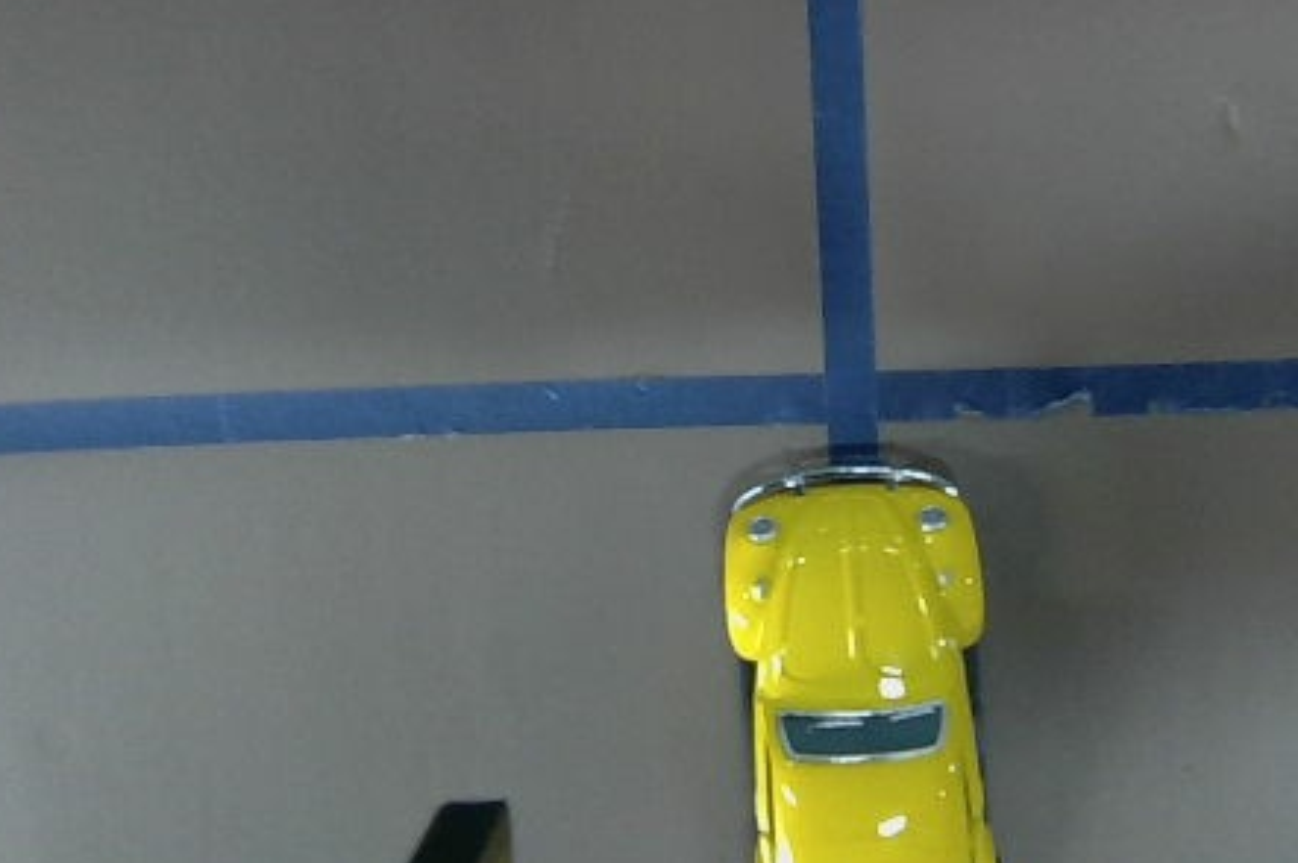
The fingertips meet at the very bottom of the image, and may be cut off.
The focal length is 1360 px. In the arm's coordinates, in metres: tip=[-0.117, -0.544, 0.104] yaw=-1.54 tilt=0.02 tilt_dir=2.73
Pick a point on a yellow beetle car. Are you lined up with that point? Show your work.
Yellow beetle car: pixel (853, 559)
Going straight down, the gripper lands at: (892, 621)
Offset right in the picture: about -0.007 m
Offset up in the picture: about 0.010 m
Picture right, in the arm's axes = (cos(yaw), sin(yaw)) = (cos(-1.54), sin(-1.54)) = (0.031, -1.000)
Picture up, in the arm's axes = (-sin(yaw), cos(yaw)) = (1.000, 0.031)
Move = offset right * picture right + offset up * picture up = -0.007 * (0.031, -1.000) + 0.010 * (1.000, 0.031) = (0.010, 0.007) m
Goal = tip + move = (-0.117, -0.544) + (0.010, 0.007) = (-0.107, -0.537) m
Length of the move = sqrt(0.010^2 + 0.007^2) = 0.012 m
Lined up (within 0.02 m)? 0.012 < 0.02, so yes
